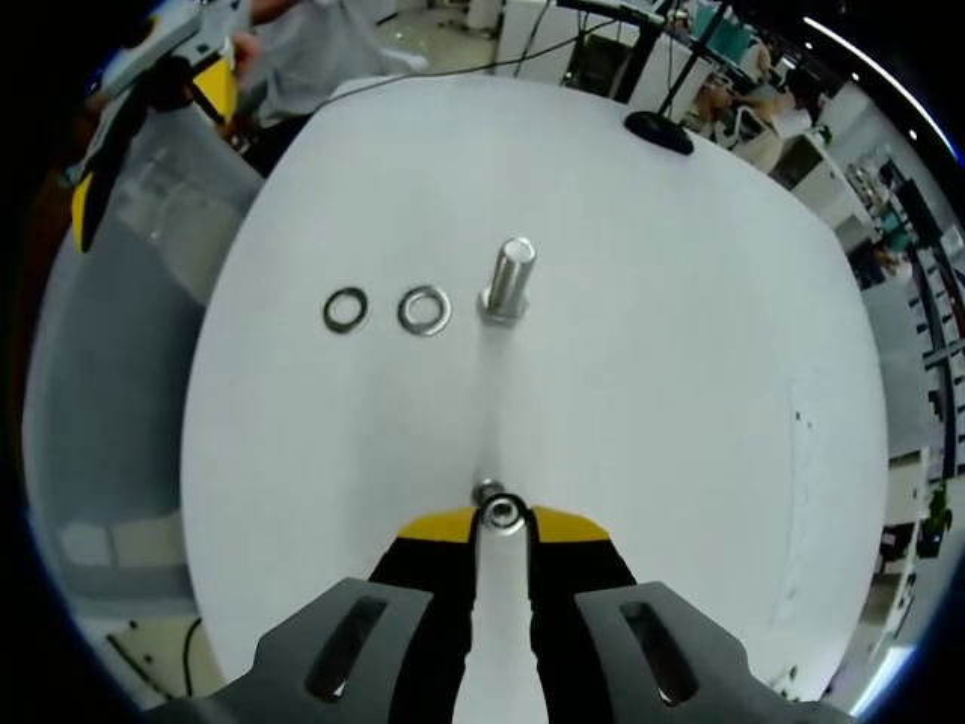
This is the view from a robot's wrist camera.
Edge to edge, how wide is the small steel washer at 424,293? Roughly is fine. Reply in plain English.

I'd estimate 36 mm.

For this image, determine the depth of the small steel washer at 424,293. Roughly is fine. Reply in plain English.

I'd say 210 mm.

